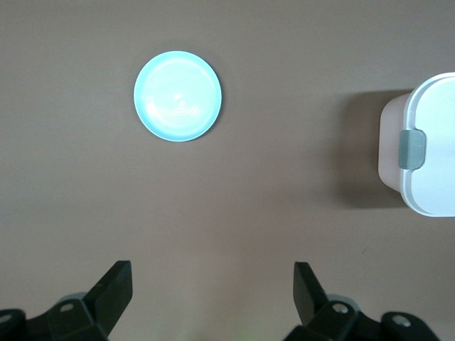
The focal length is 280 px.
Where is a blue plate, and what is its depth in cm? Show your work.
Location: (178, 88)
Edges: (177, 51), (177, 141)
Apparent size = 141 − 51 = 90 px
True size ≈ 18.4 cm
Distance from the camera = focal length × true size / apparent size = 280 × 18.4 / 90 = 57.2 cm
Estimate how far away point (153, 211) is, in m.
0.636
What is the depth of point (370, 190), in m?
0.615
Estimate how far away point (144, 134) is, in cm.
60.9
